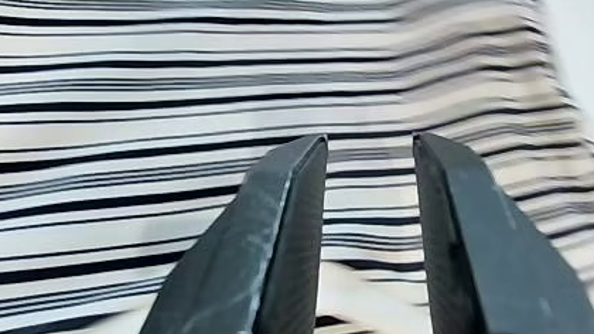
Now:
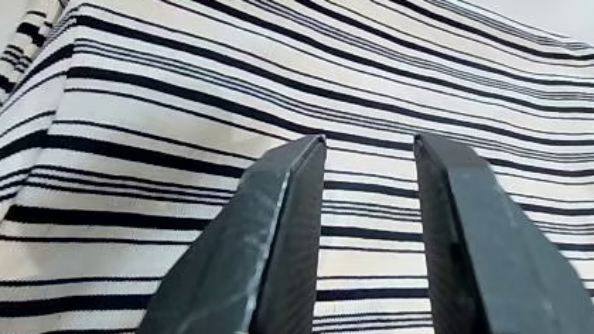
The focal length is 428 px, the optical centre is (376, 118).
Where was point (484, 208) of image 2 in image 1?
on the gripper
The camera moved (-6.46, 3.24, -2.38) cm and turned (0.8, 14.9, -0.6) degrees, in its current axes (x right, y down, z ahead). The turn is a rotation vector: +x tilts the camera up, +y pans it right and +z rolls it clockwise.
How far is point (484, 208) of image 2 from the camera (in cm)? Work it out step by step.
In image 1: it moves with the camera, so can't triangulate
Depth ≈ 6.7 cm
